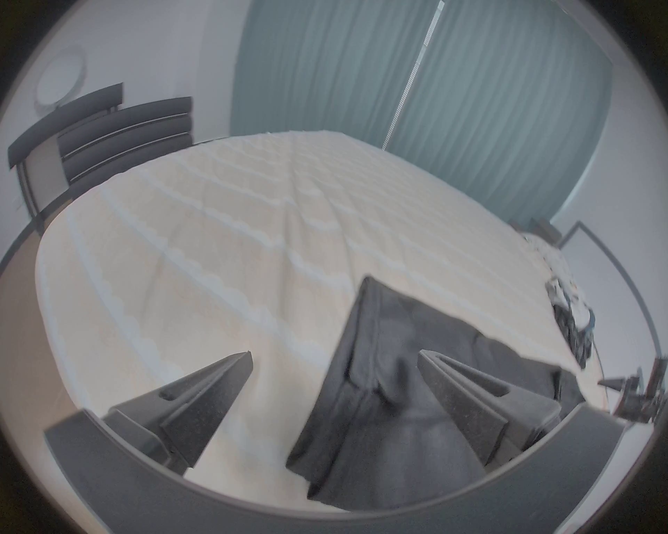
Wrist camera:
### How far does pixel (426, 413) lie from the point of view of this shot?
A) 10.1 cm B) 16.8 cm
A) 10.1 cm

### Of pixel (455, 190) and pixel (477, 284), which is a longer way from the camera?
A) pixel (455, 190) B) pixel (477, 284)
A) pixel (455, 190)

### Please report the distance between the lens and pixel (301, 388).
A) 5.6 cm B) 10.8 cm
B) 10.8 cm

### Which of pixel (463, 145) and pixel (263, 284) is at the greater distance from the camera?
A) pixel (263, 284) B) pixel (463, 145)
B) pixel (463, 145)

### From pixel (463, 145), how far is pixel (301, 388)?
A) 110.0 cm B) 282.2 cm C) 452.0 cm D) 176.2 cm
D) 176.2 cm

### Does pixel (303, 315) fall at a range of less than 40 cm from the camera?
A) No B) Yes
B) Yes

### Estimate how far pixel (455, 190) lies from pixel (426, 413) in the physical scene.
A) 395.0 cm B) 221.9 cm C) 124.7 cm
C) 124.7 cm

